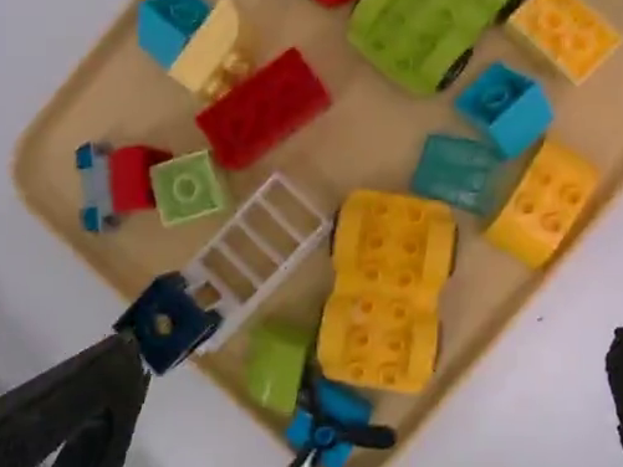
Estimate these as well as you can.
Tell me if the yellow brick at 546,203 is wider than 5 centimetres. Yes or no?
No.
Estimate the true distance between the yellow brick at 546,203 and the translucent teal block at 454,172. I need it in centimeters.
4.8
How far off is the translucent teal block at 454,172 from whoever took this picture? I need it in centimeters.
25.0
how far between the tray at 55,132 and the red brick at 261,109
I need it in centimeters.
13.3
